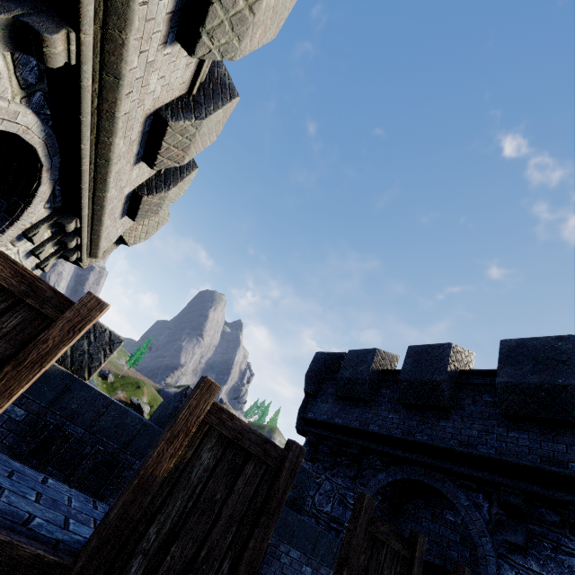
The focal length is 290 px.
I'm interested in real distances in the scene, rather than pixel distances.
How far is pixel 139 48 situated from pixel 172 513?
441 cm

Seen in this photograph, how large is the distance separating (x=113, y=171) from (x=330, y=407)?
9490mm

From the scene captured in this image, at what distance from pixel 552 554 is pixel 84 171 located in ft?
32.3

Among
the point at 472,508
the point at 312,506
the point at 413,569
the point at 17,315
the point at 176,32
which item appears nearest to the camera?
the point at 17,315

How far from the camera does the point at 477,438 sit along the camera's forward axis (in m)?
6.39

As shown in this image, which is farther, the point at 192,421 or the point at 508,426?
the point at 508,426

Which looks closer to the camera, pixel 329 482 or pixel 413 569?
pixel 413 569

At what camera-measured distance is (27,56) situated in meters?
2.80

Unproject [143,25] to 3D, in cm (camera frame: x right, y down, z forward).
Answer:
(-147, -268, 294)

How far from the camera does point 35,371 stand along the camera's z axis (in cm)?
169

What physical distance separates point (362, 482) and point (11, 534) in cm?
856

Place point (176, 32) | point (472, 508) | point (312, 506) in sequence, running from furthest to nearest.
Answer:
1. point (312, 506)
2. point (472, 508)
3. point (176, 32)

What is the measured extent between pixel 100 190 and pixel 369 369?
8738 millimetres

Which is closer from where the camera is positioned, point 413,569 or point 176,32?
point 413,569

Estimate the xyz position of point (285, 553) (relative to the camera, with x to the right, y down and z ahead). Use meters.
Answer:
(-0.05, 5.71, 6.16)

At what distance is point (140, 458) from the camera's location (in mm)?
5102

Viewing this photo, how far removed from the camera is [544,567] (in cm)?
482

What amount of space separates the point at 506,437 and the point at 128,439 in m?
7.46

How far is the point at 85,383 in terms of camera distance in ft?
16.1

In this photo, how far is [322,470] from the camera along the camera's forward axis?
934cm

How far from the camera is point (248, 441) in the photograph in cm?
233

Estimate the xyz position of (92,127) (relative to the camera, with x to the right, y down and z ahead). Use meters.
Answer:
(-2.57, -2.11, 3.78)

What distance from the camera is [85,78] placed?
9.75 feet
